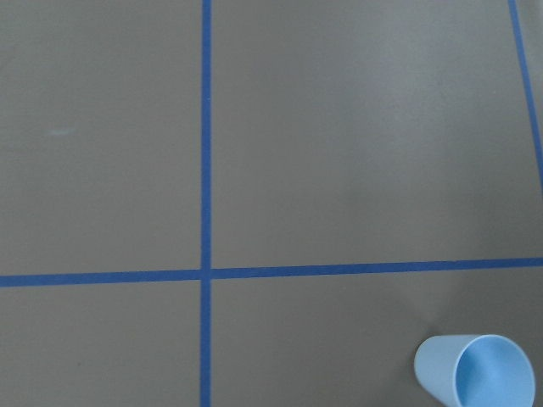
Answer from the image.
* **larger camera distance the spot at (197, 131) or the spot at (535, 112):** The spot at (535, 112).
* **the spot at (183, 136) z-depth:** 41 centimetres.
* **camera depth of the spot at (165, 236):** 39 centimetres.
* **the spot at (278, 25) depth estimate:** 46 centimetres.
* **straight-line distance the spot at (53, 274) to the spot at (278, 25):** 36 centimetres.
* **range to the spot at (53, 274):** 37 centimetres.
* **sensor-to-spot at (256, 175) distance:** 42 centimetres.
